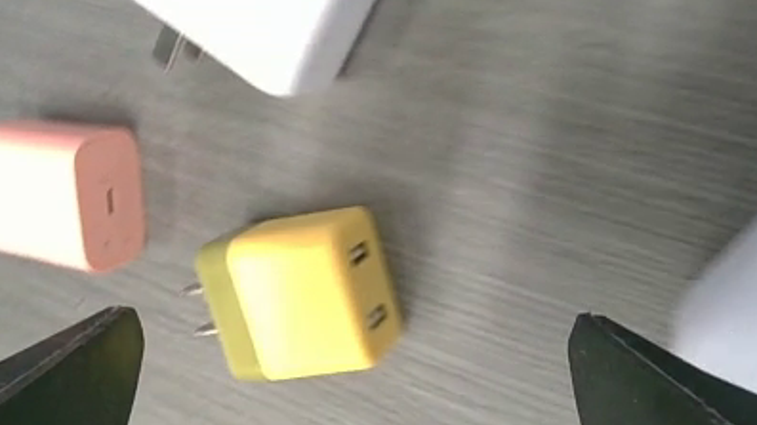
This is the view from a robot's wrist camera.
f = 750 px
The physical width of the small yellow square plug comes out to 0.050 metres.
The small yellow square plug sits 0.190 metres from the camera.
